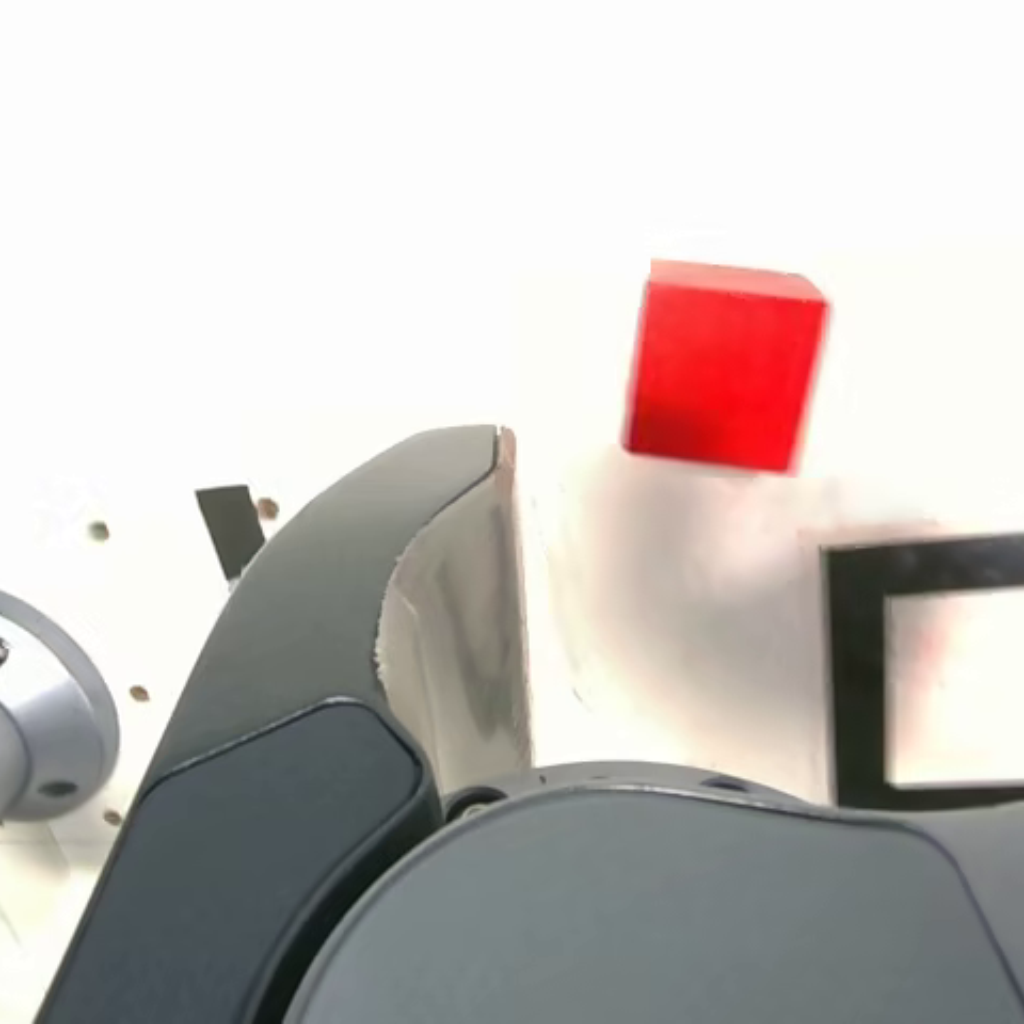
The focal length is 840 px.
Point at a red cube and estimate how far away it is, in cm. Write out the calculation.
Position in the image: (730, 340)
Edge pixels: (637, 352), (812, 377)
Apparent size = √((812 - 637)² + (377 - 352)²) = 177 px
True size ≈ 3.8 cm
Depth = focal length × true size / apparent size = 840 × 3.8 / 177 = 18.0 cm
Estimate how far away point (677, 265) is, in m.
0.209
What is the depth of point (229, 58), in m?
0.215
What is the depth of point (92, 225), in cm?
24.0
